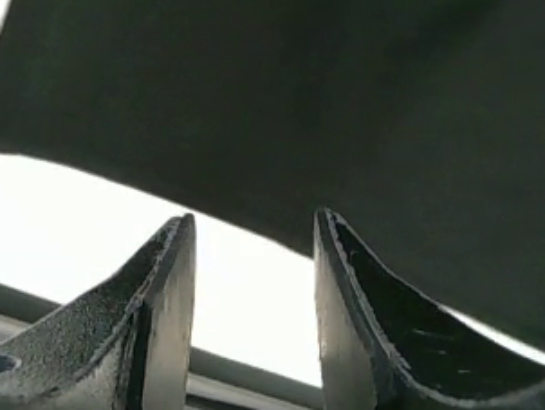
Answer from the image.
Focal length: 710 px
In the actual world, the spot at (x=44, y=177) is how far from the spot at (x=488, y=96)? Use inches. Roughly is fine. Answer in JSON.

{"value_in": 7}

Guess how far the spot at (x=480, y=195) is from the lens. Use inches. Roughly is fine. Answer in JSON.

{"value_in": 12}

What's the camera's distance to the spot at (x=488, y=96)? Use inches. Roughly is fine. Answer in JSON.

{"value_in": 11}

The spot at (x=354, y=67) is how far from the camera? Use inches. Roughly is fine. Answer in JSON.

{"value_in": 10}

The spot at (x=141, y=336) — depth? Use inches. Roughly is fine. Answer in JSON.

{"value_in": 3}

